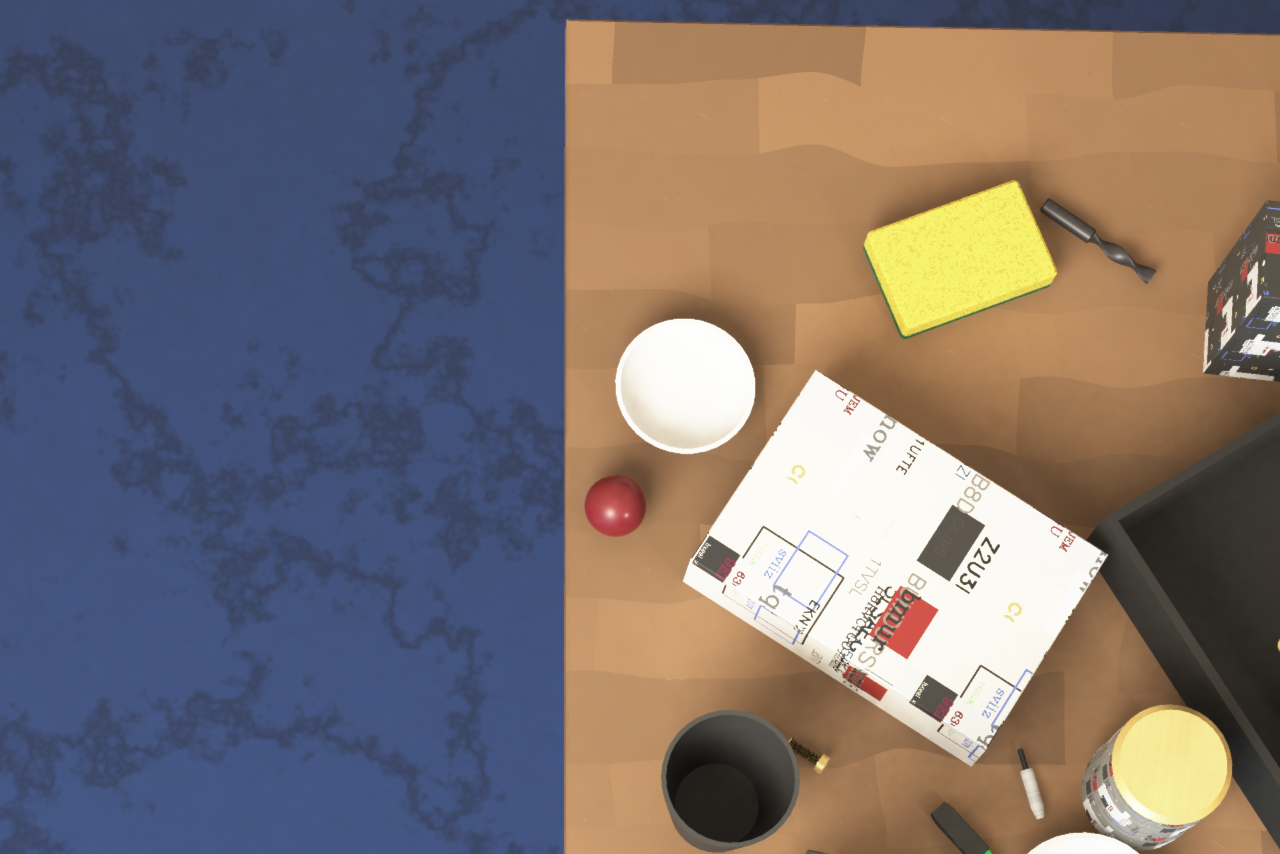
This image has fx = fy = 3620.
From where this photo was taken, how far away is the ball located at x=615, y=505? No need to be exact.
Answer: 2.3 metres
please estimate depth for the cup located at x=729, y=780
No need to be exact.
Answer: 2.3 metres
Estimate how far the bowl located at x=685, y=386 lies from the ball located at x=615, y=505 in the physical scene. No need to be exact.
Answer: 0.1 metres
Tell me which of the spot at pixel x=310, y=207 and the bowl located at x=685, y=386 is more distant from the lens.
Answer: The spot at pixel x=310, y=207
